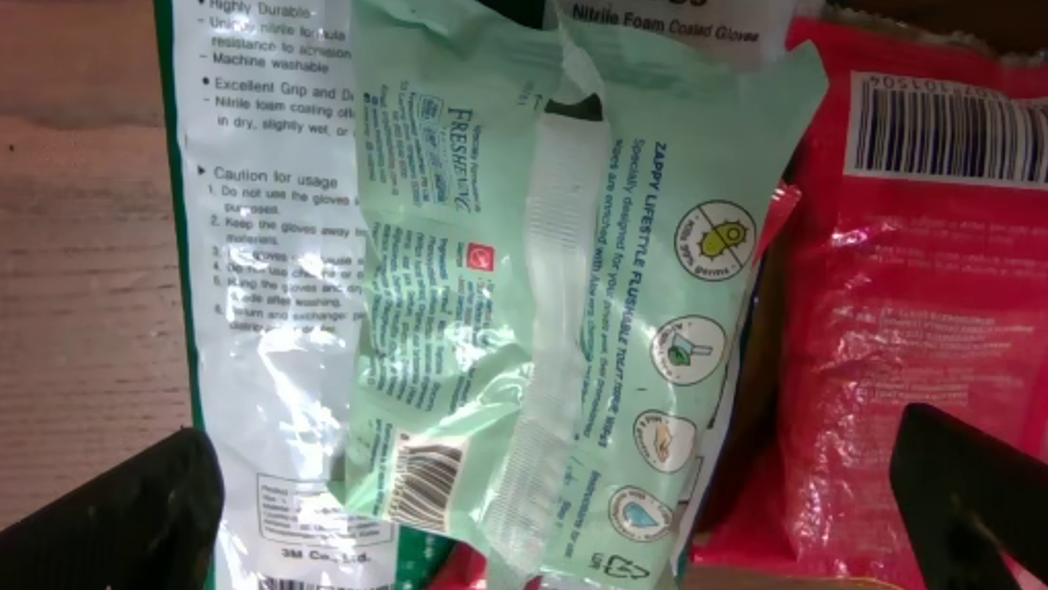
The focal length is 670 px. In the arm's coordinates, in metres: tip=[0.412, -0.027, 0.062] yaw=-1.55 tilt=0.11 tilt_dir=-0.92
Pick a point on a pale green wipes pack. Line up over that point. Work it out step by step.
Pale green wipes pack: at (568, 223)
Going straight down, the gripper lands at: (526, 358)
Error right in the picture: about 0.008 m
Error up in the picture: about 0.028 m
Picture right, in the arm's axes = (cos(yaw), sin(yaw)) = (cos(-1.55), sin(-1.55)) = (0.021, -1.000)
Picture up, in the arm's axes = (-sin(yaw), cos(yaw)) = (1.000, 0.021)
Move = error right * picture right + error up * picture up = 0.008 * (0.021, -1.000) + 0.028 * (1.000, 0.021) = (0.028, -0.007) m
Target = tip + move = (0.412, -0.027) + (0.028, -0.007) = (0.440, -0.034) m
Length of the move = sqrt(0.028^2 + (-0.007)^2) = 0.029 m
Lined up to begin with (within 0.02 m)? 0.029 >= 0.02, so no
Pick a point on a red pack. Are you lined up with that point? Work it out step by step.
Red pack: at (995, 268)
Going straight down, the gripper lands at: (526, 358)
Error right in the picture: about 0.091 m
Error up in the picture: about 0.014 m
Picture right, in the arm's axes = (cos(yaw), sin(yaw)) = (cos(-1.55), sin(-1.55)) = (0.021, -1.000)
Picture up, in the arm's axes = (-sin(yaw), cos(yaw)) = (1.000, 0.021)
Move = error right * picture right + error up * picture up = 0.091 * (0.021, -1.000) + 0.014 * (1.000, 0.021) = (0.016, -0.091) m
Target = tip + move = (0.412, -0.027) + (0.016, -0.091) = (0.428, -0.118) m
Length of the move = sqrt(0.016^2 + (-0.091)^2) = 0.092 m
Lined up (within 0.02 m)? 0.092 >= 0.02, so no
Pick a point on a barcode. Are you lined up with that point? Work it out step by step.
Barcode: at (946, 132)
Going straight down, the gripper lands at: (526, 358)
Error right in the picture: about 0.082 m
Error up in the picture: about 0.038 m
Picture right, in the arm's axes = (cos(yaw), sin(yaw)) = (cos(-1.55), sin(-1.55)) = (0.021, -1.000)
Picture up, in the arm's axes = (-sin(yaw), cos(yaw)) = (1.000, 0.021)
Move = error right * picture right + error up * picture up = 0.082 * (0.021, -1.000) + 0.038 * (1.000, 0.021) = (0.040, -0.081) m
Target = tip + move = (0.412, -0.027) + (0.040, -0.081) = (0.452, -0.108) m
Length of the move = sqrt(0.040^2 + (-0.081)^2) = 0.090 m
Lined up (within 0.02 m)? 0.090 >= 0.02, so no
